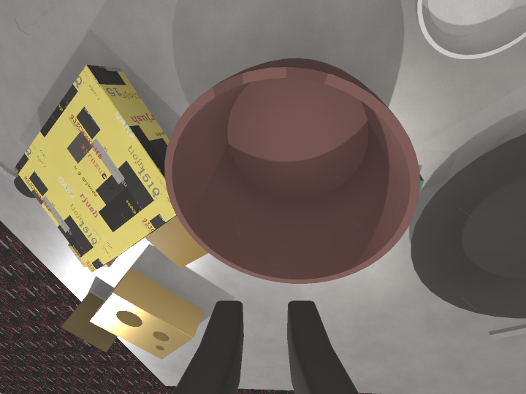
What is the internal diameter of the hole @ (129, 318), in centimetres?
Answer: 3.4 centimetres
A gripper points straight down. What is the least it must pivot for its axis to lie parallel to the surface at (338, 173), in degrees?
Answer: 90 degrees
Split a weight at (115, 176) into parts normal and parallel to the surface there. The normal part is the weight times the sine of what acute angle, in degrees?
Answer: 72 degrees
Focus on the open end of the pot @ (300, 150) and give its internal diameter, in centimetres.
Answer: 12.8 centimetres
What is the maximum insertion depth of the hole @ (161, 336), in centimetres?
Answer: 0.6 centimetres
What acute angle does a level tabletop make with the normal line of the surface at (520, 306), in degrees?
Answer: 76 degrees
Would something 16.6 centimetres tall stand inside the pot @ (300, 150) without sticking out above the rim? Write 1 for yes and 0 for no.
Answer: 0
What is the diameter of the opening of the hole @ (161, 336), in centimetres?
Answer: 2.2 centimetres
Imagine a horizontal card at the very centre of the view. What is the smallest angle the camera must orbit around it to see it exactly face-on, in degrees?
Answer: 36 degrees
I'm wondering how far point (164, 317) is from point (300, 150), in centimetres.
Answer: 26.6 centimetres
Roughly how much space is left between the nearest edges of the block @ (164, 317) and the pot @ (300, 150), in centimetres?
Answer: 20.0 centimetres
